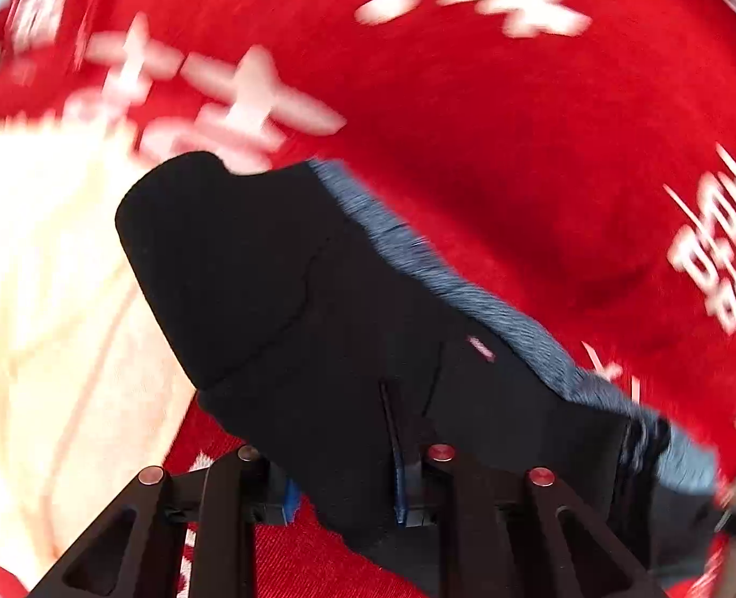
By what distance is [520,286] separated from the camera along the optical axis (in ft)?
0.899

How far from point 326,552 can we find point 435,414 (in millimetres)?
87

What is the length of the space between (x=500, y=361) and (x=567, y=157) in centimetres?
15.3

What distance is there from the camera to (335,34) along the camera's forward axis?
0.187 meters

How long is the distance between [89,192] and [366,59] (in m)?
0.222

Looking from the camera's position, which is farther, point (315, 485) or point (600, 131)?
point (600, 131)

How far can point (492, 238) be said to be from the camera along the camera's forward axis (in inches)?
10.45

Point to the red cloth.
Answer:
[505, 126]

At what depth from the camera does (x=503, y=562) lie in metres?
0.041

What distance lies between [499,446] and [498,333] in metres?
0.069

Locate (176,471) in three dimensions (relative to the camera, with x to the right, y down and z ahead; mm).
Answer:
(-85, 78, 115)

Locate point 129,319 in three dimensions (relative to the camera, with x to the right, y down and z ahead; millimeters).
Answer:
(-122, 10, 138)

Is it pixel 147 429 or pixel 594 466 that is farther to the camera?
pixel 594 466

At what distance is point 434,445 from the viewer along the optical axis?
84mm

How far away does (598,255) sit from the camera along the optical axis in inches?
8.76

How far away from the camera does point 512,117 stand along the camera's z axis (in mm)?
188

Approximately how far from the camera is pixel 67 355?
11.3 cm

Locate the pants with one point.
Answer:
(291,303)
